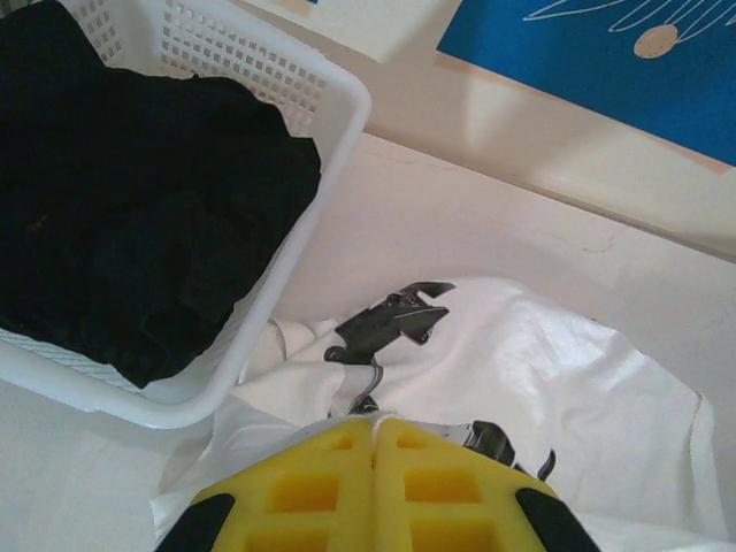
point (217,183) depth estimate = 33 centimetres
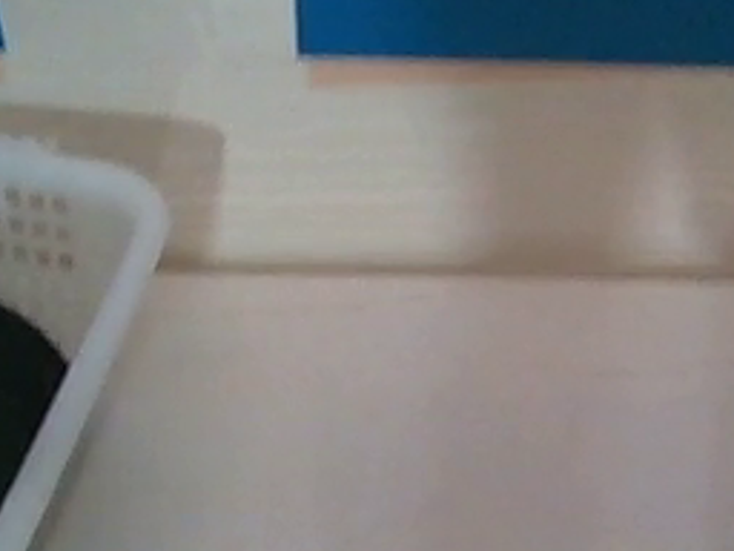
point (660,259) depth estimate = 63 centimetres
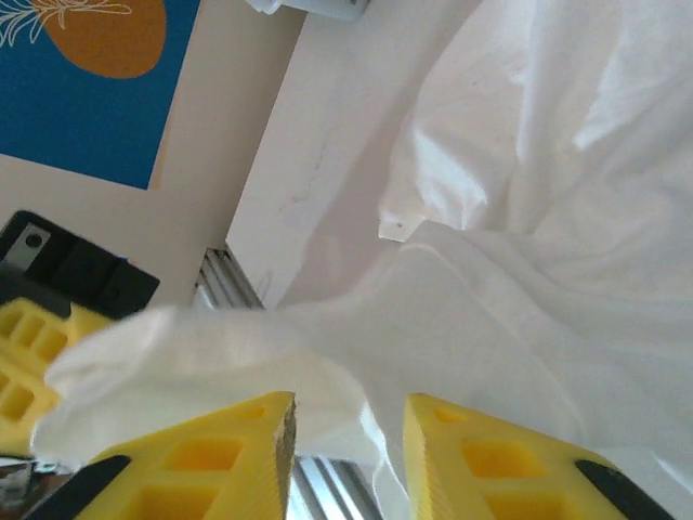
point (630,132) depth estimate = 22 centimetres
